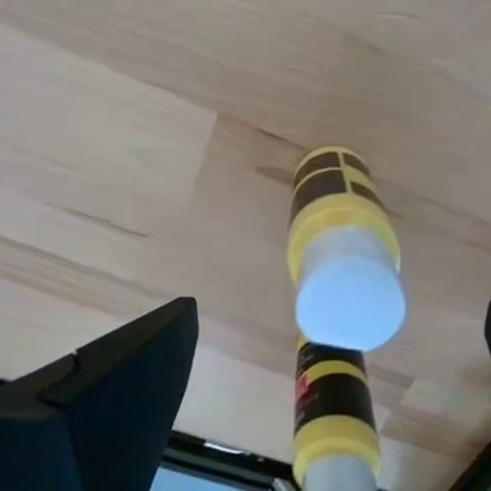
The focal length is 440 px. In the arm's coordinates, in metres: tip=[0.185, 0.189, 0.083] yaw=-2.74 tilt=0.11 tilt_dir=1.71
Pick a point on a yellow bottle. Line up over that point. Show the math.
Yellow bottle: pixel (345, 253)
Going straight down, the gripper lands at: (347, 317)
Offset right in the picture ≈ -0.001 m
Offset up in the picture ≈ 0.016 m
Picture right, in the arm's axes = (cos(yaw), sin(yaw)) = (cos(-2.74), sin(-2.74)) = (-0.920, -0.391)
Picture up, in the arm's axes = (-sin(yaw), cos(yaw)) = (0.391, -0.920)
Move = offset right × picture right + offset up × picture up = -0.001 × (-0.920, -0.391) + 0.016 × (0.391, -0.920) = (0.007, -0.014) m
Target = tip + move = (0.185, 0.189) + (0.007, -0.014) = (0.192, 0.175) m
Length of the move = √(0.007² + (-0.014)²) = 0.016 m
Lined up before moving (within 0.02 m)? 0.016 < 0.02, so yes
